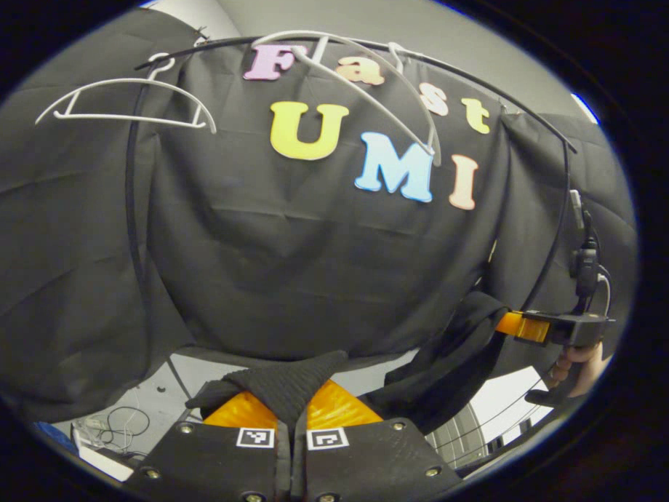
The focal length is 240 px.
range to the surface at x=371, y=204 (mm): 915
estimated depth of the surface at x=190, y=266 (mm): 898
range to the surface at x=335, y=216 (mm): 922
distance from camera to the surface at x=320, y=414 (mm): 81
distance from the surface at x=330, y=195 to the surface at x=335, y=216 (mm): 98
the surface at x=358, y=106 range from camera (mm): 855
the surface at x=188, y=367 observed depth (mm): 1027
